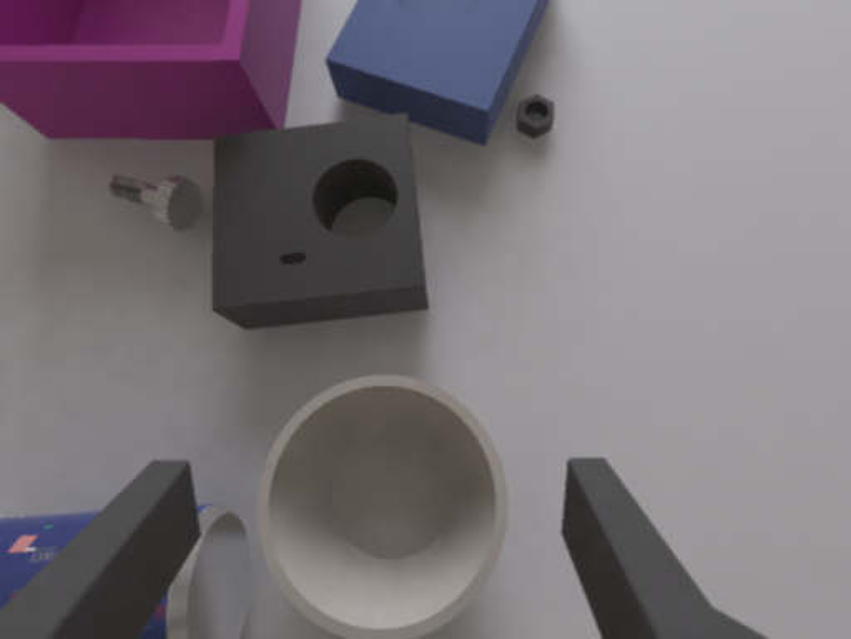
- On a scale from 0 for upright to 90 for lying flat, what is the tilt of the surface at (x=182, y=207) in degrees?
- 0°
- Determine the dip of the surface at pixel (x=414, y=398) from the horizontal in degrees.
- 68°
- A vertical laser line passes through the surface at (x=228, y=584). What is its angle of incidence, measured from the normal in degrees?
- 90°
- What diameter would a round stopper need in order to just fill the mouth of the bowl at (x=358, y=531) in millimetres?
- 91 mm
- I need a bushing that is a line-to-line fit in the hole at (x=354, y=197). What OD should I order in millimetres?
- 41 mm
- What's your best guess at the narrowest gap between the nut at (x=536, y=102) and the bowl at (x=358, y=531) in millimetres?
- 158 mm
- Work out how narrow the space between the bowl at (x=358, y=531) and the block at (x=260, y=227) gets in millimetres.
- 39 mm
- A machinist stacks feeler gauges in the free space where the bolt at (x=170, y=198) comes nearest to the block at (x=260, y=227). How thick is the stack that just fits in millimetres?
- 21 mm
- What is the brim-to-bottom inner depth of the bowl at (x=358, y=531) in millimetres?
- 37 mm
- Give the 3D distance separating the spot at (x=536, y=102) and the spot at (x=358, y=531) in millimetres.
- 243 mm
